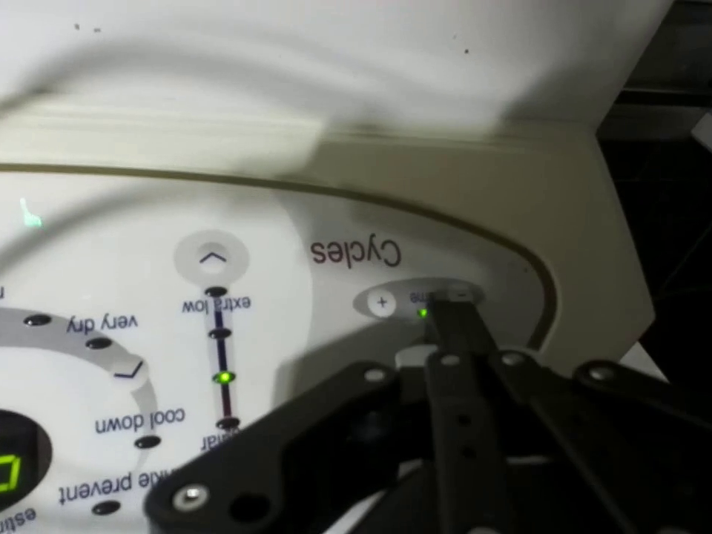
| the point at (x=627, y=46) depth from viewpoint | 8.5 in. |
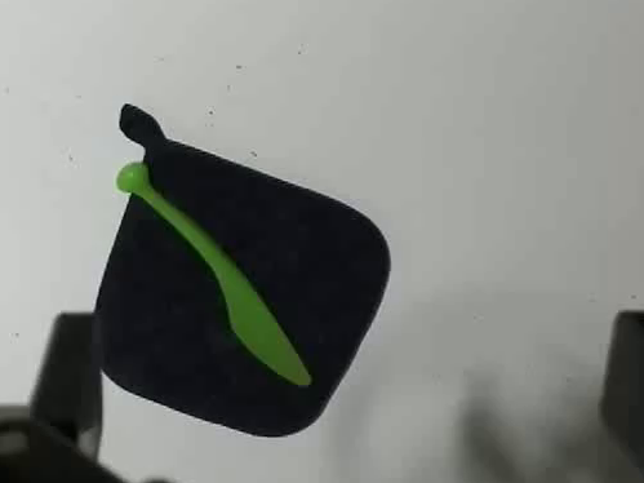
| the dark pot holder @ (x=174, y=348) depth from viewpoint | 22.9 in. |
